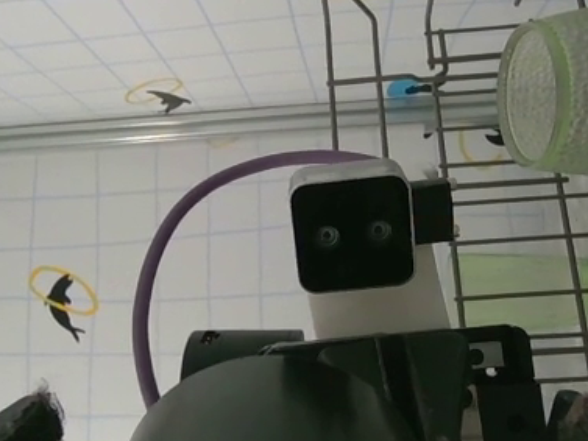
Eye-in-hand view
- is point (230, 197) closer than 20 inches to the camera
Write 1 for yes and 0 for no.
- 0
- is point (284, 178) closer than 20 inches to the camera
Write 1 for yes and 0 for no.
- 0
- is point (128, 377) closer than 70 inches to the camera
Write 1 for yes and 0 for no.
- 1
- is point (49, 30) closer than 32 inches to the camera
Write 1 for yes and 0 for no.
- 1
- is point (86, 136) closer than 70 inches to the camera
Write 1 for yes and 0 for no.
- 1
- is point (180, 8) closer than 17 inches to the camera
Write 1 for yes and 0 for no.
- 0
